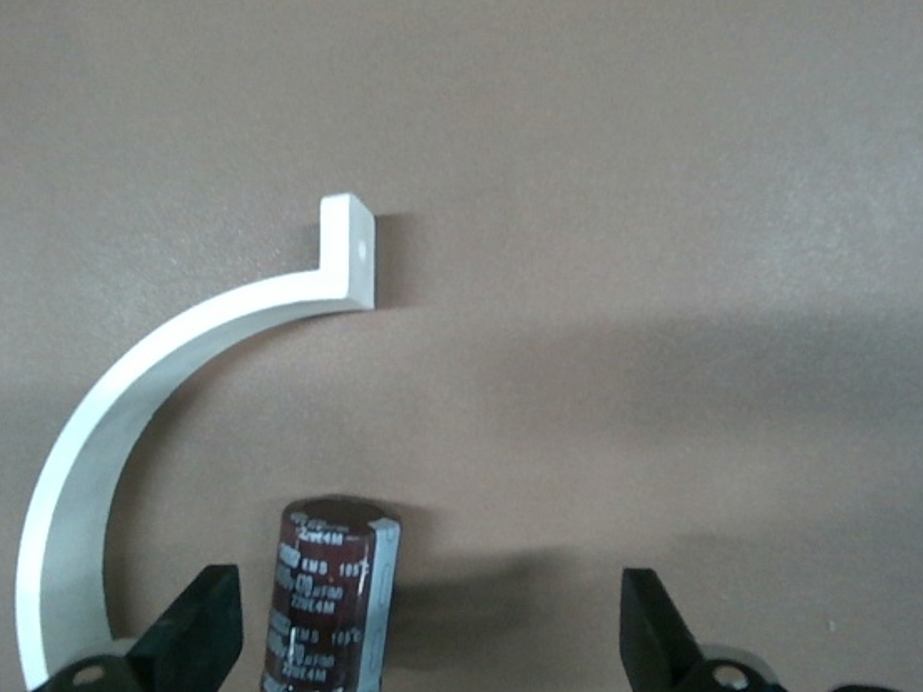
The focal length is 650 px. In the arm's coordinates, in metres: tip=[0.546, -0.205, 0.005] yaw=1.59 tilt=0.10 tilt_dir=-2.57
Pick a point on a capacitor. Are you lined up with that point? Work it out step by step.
Capacitor: at (329, 607)
Going straight down, the gripper lands at: (435, 585)
Offset right in the picture ~ -0.022 m
Offset up in the picture ~ 0.005 m, ignoring height (the point only appears below the landing spot because of the viewpoint)
Picture right, in the arm's axes = (cos(yaw), sin(yaw)) = (cos(1.59), sin(1.59)) = (-0.019, 1.000)
Picture up, in the arm's axes = (-sin(yaw), cos(yaw)) = (-1.000, -0.019)
Move = offset right * picture right + offset up * picture up = -0.022 * (-0.019, 1.000) + 0.005 * (-1.000, -0.019) = (-0.005, -0.022) m
Target = tip + move = (0.546, -0.205) + (-0.005, -0.022) = (0.541, -0.227) m
Distance to move = sqrt((-0.005)**2 + (-0.022)**2) = 0.023 m
Lined up (within 0.02 m)? 0.023 >= 0.02, so no
